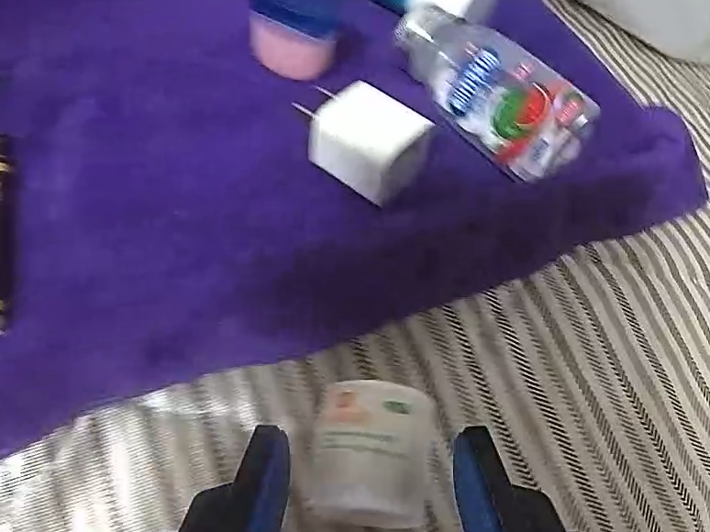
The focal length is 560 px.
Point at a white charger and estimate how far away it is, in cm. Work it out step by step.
Location: (371, 139)
Opposite edges: (341, 182), (393, 98)
Apparent size = sqrt((393 - 341)**2 + (182 - 98)**2) = 99 px
Real size ~ 3.2 cm
Depth = focal length * real size / apparent size = 560 * 3.2 / 99 = 18.1 cm
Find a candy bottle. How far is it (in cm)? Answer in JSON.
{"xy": [500, 98], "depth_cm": 18.3}
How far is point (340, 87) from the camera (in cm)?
21.1
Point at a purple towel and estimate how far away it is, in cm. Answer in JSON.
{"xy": [160, 213], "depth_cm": 17.2}
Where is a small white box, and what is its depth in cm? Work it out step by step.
Location: (371, 465)
Opposite edges: (308, 443), (436, 465)
Apparent size = sqrt((436 - 308)**2 + (465 - 443)**2) = 130 px
Real size ~ 3.1 cm
Depth = focal length * real size / apparent size = 560 * 3.1 / 130 = 13.4 cm
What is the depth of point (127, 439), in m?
0.142
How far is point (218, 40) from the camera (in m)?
0.218
